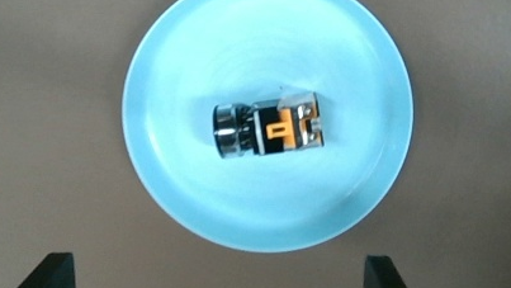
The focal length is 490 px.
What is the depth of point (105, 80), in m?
0.34
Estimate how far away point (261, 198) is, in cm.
34.4
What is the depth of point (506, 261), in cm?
35.0
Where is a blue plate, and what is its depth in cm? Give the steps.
Pixel: (264, 34)
Edge pixels: (123, 112), (412, 112)
Span in the image = 412 - 123 = 289 px
Real span: about 18.6 cm
Distance from the camera = focal length * real span / span in the image = 490 * 18.6 / 289 = 31.5 cm
